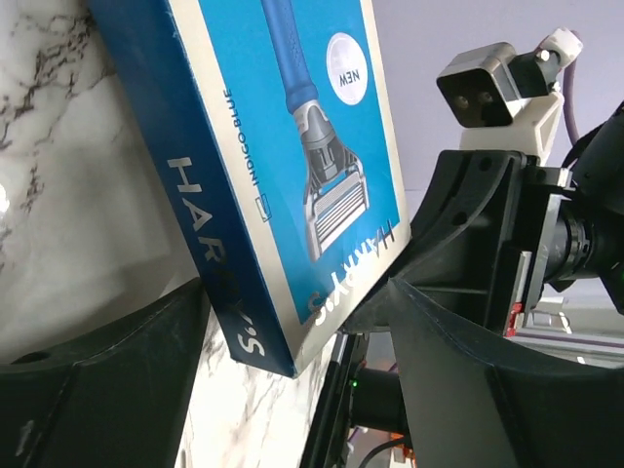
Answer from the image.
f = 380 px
The spot at pixel (572,201) is at a depth of 24.9 centimeters.
The spot at pixel (196,301) sits 13.2 centimeters from the camera.
The camera sees the spot at pixel (80,363) at a depth of 7.0 centimeters.
Looking through the camera, the spot at pixel (86,343) is about 8.3 centimeters away.
The spot at pixel (86,343) lies at a distance from the spot at pixel (80,363) of about 1.5 centimeters.
